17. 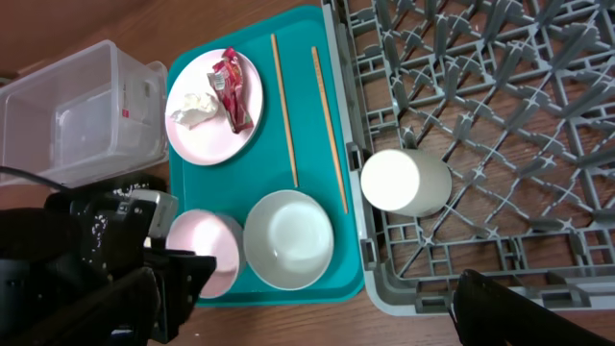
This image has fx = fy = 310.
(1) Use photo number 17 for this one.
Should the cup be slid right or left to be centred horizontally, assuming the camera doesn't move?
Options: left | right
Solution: left
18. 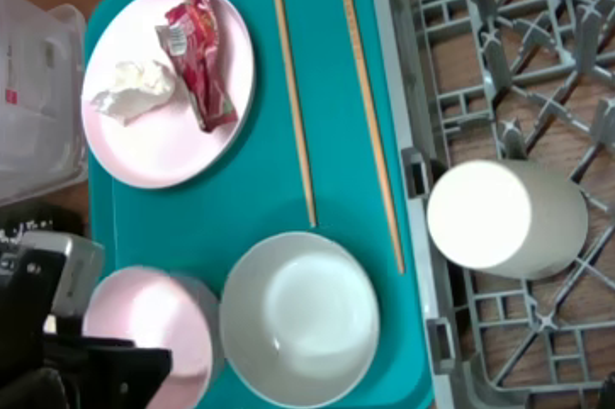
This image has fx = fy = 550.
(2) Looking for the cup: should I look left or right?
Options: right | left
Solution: right
